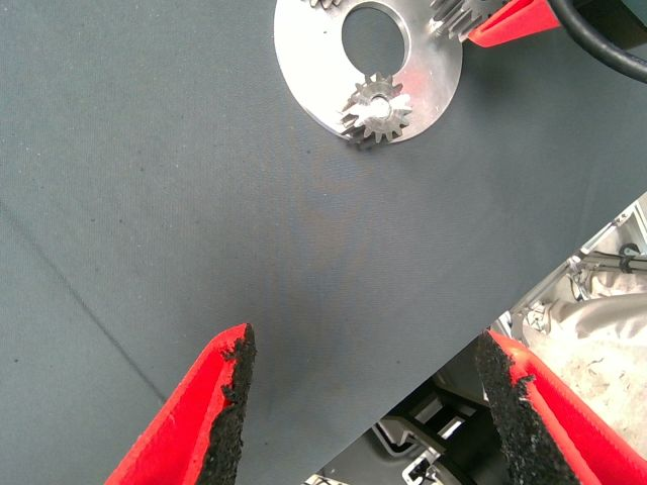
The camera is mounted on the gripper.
Q: Jaw opening for the gear at x=378, y=106? Give it in mm. Leave out the unit.
A: 42
Q: Work out how far the gear at x=378, y=106 is from the camera's viewpoint. Give it in mm. Leave out the unit.
A: 246
Q: Depth estimate for the round silver plate at x=319, y=75, please. Give it in mm. Leave out the unit.
A: 253
